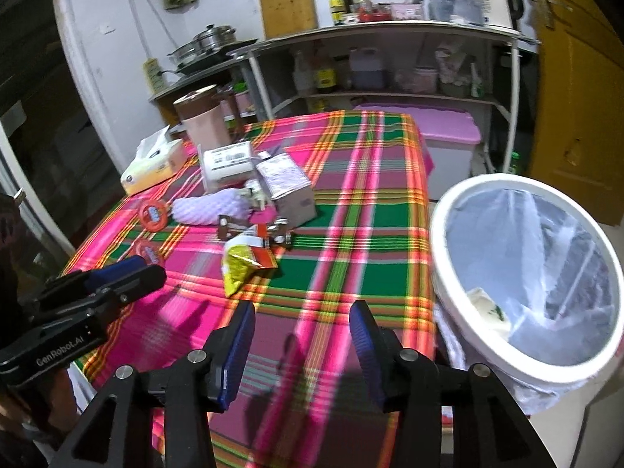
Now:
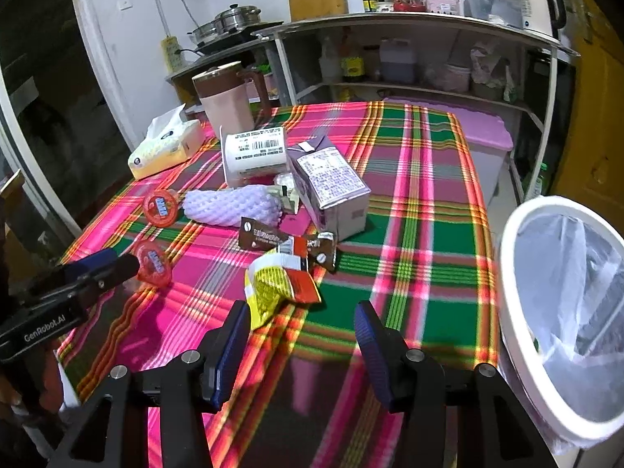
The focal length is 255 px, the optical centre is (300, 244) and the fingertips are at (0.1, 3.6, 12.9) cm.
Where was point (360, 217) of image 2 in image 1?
[308, 205]
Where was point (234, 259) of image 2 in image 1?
[214, 249]
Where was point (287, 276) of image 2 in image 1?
[250, 251]
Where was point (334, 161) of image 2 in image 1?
[285, 164]
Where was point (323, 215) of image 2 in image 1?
[276, 204]
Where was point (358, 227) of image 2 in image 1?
[309, 215]
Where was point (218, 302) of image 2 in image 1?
[202, 281]
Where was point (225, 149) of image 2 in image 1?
[204, 163]
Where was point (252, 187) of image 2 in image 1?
[225, 190]
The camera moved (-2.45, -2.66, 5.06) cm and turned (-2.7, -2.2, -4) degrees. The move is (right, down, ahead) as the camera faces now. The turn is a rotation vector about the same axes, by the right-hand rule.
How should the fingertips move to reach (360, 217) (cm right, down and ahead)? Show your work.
Match in image 1: (308, 205)
Lens distortion: small
Corrected for the turn = (308, 205) rotated by (2.7, 2.2, 4) degrees = (321, 194)
Disparity in x = 321 - 360 = -39 px
Pixels from centre = 321 - 300 = 21 px
Depth = (focal length × move right - pixels from centre × move ahead) / disparity = (255 × (-2.45) - 21 × 5.06) / (-39) = (-624.75 - 106.26) / (-39) = -731.01 / (-39) = 18.7 cm
Right of the camera ≈ 4.6 cm
Down from the camera ≈ -2.0 cm
Offset = (right, down, depth) - fingertips = (4.6, -2.0, 18.7) - (0.1, 3.6, 12.9) = (4.5, -5.6, 5.8) cm
Is that point where the fingertips would close? no
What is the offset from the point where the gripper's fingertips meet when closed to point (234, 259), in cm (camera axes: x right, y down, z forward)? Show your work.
Match in image 1: (214, 249)
Lens distortion: small
Corrected for the turn = (214, 249) rotated by (2.7, 2.2, 4) degrees = (225, 231)
Disparity in y = 231 - 259 = -28 px
Pixels from centre = 231 - 244 = -13 px
Depth = (focal length × move down - pixels from centre × move ahead) / disparity = (255 × (-2.66) - (-13) × 5.06) / (-28) = (-678.3 - (-65.78)) / (-28) = -612.52 / (-28) = 21.9 cm
Right of the camera ≈ -5.8 cm
Down from the camera ≈ 1.4 cm
Offset = (right, down, depth) - fingertips = (-5.8, 1.4, 21.9) - (0.1, 3.6, 12.9) = (-5.9, -2.2, 9.0) cm
Is that point where the fingertips would close? no
